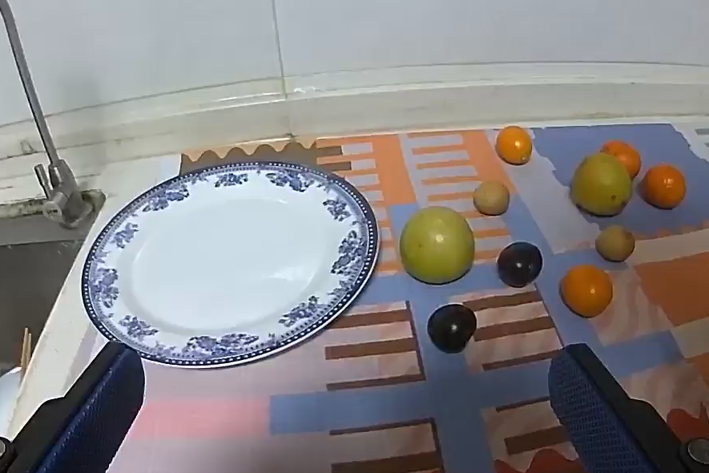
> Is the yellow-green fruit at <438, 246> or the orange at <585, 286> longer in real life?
The yellow-green fruit.
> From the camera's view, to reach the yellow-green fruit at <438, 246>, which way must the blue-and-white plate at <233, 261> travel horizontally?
Right.
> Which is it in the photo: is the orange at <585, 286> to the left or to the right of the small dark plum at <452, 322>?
Right.
